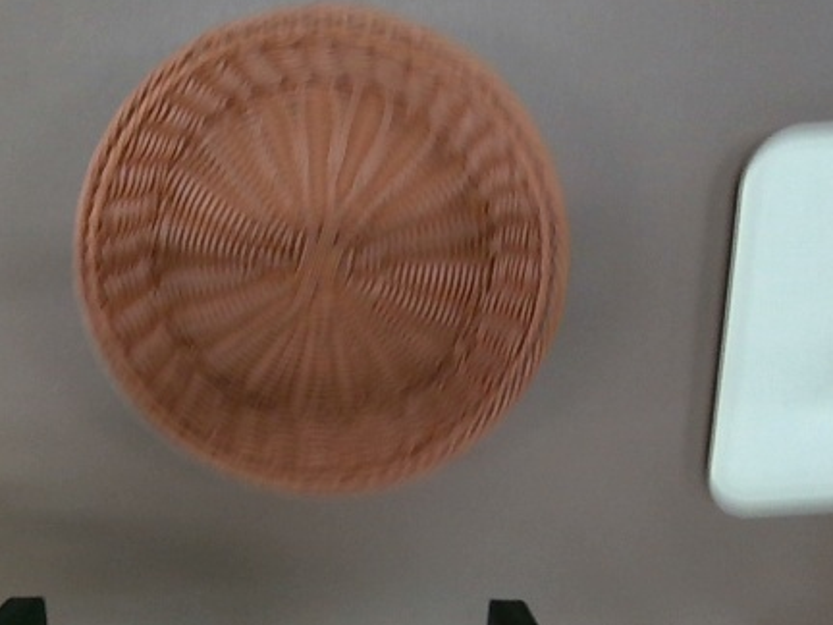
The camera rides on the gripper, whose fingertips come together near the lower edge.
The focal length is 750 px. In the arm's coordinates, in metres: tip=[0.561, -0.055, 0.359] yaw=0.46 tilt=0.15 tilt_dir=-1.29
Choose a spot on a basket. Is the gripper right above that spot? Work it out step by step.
Basket: at (321, 230)
Spot straight below the gripper: (321, 284)
Offset right in the image ≈ 0.000 m
Offset up in the image ≈ 0.037 m
Image right, in the arm's axes = (cos(yaw), sin(yaw)) = (cos(0.46), sin(0.46)) = (0.896, 0.444)
Image up, in the arm's axes = (-sin(yaw), cos(yaw)) = (-0.444, 0.896)
Move = offset right · image right + offset up · image up = 0.000 · (0.896, 0.444) + 0.037 · (-0.444, 0.896) = (-0.016, 0.033) m
Target = tip + move = (0.561, -0.055) + (-0.016, 0.033) = (0.545, -0.022) m
Length of the move = √((-0.016)² + 0.033²) = 0.037 m
Lined up (within 0.02 m)? 0.037 ≥ 0.02, so no
